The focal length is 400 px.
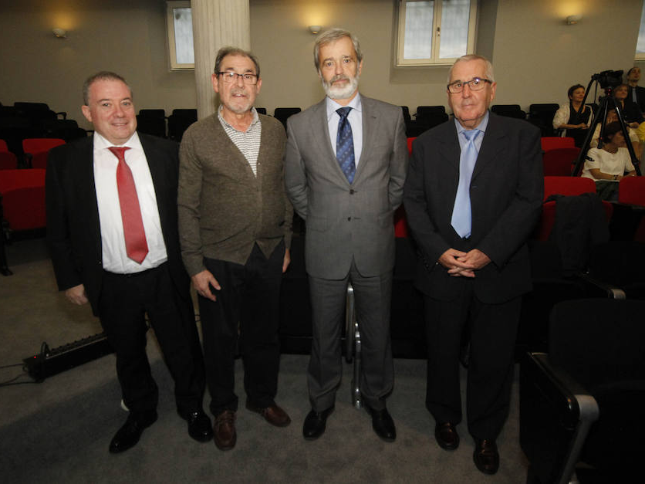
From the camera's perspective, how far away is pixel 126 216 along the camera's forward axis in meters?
1.66

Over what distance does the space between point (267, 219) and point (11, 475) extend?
1.59 meters

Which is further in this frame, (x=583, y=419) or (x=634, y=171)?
(x=634, y=171)

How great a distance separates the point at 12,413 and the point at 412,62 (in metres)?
9.32

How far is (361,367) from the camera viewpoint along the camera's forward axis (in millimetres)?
2056

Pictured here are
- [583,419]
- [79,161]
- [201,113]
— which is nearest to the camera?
[583,419]

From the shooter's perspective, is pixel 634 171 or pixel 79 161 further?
pixel 634 171

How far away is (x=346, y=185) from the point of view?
65.8 inches

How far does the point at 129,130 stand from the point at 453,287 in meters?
1.52

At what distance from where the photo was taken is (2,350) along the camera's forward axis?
2.45 meters

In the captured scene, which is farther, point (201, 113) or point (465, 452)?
point (201, 113)

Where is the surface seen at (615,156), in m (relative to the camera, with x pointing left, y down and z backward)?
(-3.02, -0.88, -4.17)

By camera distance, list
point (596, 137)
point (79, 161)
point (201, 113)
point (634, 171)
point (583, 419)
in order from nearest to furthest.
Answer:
point (583, 419) → point (79, 161) → point (201, 113) → point (634, 171) → point (596, 137)

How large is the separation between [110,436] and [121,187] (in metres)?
1.25

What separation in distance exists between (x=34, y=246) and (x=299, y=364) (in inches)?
130

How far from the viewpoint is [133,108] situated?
1.70 m

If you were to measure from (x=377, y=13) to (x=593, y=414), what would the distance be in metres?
9.34

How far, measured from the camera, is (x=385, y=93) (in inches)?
361

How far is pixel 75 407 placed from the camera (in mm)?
2093

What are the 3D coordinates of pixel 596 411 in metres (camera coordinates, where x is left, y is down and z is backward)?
(-0.72, 0.44, -1.06)

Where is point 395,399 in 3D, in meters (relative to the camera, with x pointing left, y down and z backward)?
(-0.41, 0.89, -2.27)

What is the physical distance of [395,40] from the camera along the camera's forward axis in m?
9.00

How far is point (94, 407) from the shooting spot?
2135mm
